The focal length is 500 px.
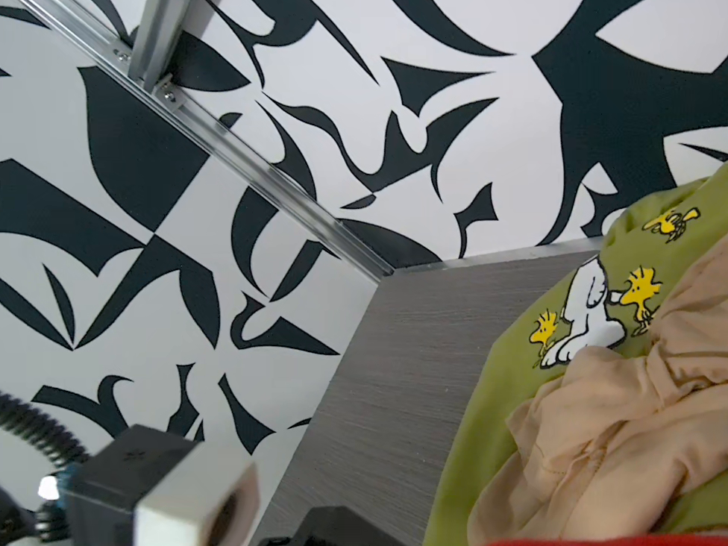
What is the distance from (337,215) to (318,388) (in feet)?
0.844

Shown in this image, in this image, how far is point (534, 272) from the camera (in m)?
0.511

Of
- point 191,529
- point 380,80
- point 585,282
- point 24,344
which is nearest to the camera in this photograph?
point 191,529

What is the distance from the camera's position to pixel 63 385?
2.257ft

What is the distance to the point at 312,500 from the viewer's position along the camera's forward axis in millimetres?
622

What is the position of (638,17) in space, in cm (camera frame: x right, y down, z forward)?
(18.1, -15.9, 30.9)

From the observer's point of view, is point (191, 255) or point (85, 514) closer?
point (85, 514)

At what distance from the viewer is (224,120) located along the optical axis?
0.746 meters

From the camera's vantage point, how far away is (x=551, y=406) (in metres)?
0.284

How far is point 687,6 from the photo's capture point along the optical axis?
0.284m

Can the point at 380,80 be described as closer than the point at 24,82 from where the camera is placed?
Yes

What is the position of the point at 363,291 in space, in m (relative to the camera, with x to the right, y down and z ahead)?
(0.006, 0.031, 0.869)

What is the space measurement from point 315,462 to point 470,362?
0.265 m

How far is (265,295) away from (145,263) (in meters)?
0.154

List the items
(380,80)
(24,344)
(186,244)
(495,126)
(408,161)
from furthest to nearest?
(186,244) → (24,344) → (408,161) → (380,80) → (495,126)

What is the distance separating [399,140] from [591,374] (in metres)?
0.365

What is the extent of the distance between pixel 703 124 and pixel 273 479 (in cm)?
71.0

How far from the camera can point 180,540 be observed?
0.488 ft

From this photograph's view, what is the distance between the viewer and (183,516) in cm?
15.0

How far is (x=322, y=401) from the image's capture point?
746 millimetres

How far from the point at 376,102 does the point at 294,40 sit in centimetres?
9.2

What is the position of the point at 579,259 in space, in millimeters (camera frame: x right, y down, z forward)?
(215, -12, 469)

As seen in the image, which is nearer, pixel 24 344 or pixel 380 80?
pixel 380 80
